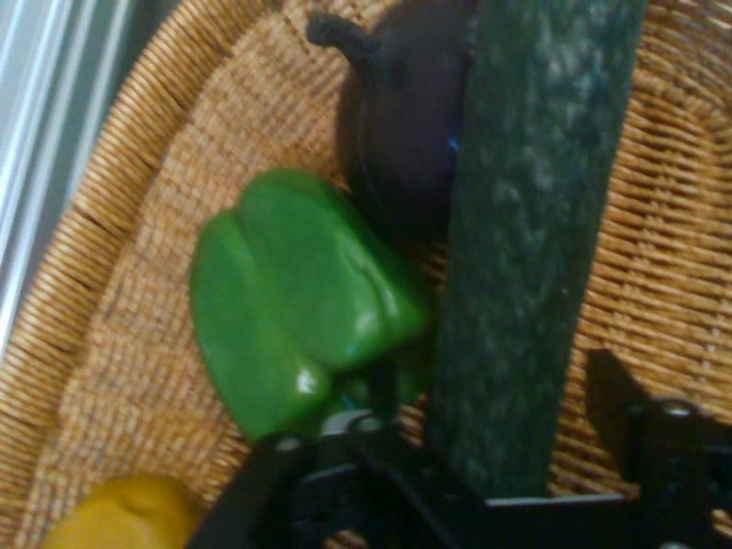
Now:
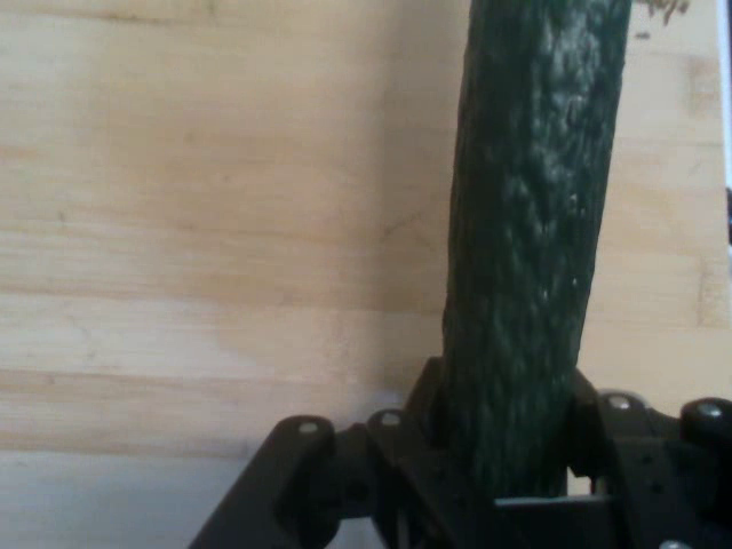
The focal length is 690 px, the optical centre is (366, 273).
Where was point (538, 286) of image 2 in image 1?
moved
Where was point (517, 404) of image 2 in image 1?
moved
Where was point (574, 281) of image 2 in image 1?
moved
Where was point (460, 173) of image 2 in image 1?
moved
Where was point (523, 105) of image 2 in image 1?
moved
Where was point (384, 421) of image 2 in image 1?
moved
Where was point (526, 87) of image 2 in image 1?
moved
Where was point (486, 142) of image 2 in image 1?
moved
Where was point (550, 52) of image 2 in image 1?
moved
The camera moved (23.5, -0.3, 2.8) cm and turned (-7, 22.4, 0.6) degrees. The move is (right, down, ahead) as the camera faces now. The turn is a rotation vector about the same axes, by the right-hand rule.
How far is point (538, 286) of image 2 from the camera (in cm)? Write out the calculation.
In image 1: it moved, so can't triangulate
Depth by eye: about 13.3 cm
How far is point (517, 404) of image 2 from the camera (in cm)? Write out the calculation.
In image 1: it moved, so can't triangulate
Depth by eye: about 13.8 cm
